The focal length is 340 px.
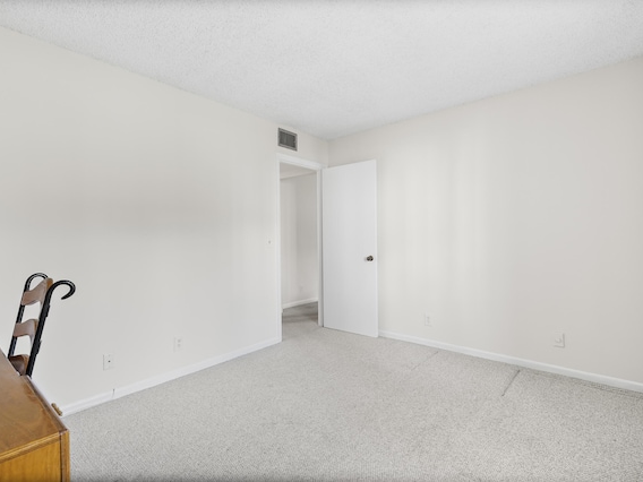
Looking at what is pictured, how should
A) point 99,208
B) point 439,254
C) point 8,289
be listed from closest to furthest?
point 8,289
point 99,208
point 439,254

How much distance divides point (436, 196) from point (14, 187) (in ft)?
11.1

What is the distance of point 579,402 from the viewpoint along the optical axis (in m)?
2.36

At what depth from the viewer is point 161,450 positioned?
185 cm

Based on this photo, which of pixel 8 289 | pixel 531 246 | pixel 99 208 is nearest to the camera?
pixel 8 289

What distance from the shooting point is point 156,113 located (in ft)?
9.07

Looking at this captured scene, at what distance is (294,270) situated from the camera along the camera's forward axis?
6.04m

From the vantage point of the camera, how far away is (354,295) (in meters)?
4.16

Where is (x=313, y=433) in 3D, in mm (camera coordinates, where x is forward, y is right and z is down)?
(1997, -49, 1121)

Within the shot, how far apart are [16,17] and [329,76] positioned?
1.98 m

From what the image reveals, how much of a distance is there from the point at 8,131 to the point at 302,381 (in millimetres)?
2571

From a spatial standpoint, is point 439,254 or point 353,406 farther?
point 439,254

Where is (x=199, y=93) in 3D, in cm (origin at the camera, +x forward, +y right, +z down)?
(301, -107, -130)

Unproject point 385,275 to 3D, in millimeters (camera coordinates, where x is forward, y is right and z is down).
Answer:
(3981, 740, 399)

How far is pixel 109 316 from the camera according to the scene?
8.08 feet

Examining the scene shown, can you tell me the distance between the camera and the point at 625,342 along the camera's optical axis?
8.38 ft

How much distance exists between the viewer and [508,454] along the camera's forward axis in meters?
1.80

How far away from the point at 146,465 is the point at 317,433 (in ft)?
2.95

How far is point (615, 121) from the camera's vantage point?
102 inches

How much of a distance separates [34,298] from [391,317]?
10.7ft

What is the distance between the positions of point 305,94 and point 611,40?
221 centimetres

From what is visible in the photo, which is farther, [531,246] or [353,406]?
[531,246]

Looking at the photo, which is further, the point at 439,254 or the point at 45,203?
the point at 439,254
